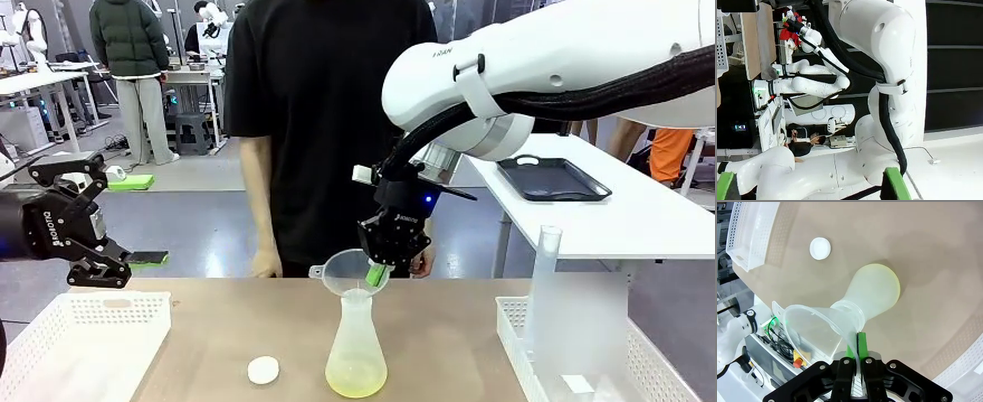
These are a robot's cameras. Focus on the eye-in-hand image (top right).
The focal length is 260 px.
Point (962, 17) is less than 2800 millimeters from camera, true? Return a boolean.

false

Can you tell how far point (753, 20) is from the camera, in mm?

1813 millimeters

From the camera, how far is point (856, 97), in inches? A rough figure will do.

188 inches

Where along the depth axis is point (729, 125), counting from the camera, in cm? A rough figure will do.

258 centimeters

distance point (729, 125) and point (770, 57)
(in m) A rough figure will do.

0.91 meters

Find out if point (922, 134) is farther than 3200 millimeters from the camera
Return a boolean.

true

